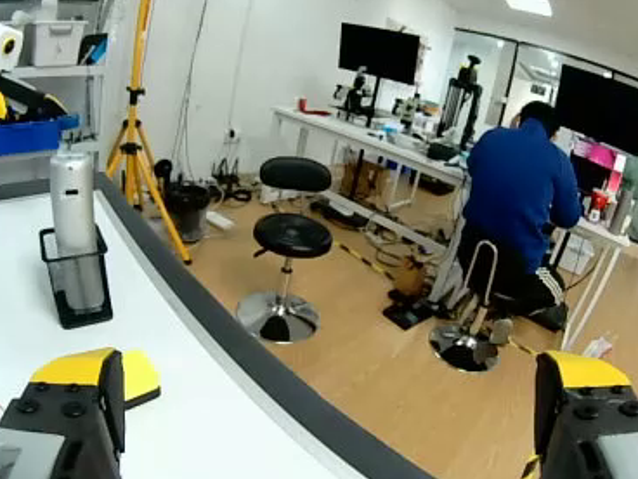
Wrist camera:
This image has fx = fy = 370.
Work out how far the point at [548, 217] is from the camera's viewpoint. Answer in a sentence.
The range from the camera to the point at [548, 217] is 1184 mm.
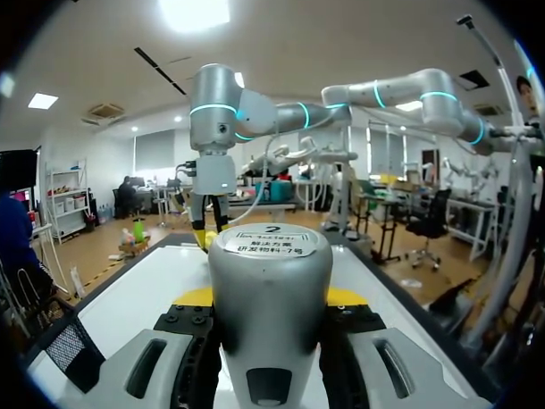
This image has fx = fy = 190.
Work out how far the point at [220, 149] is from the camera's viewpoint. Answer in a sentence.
The range from the camera to the point at [220, 149] is 354 mm.
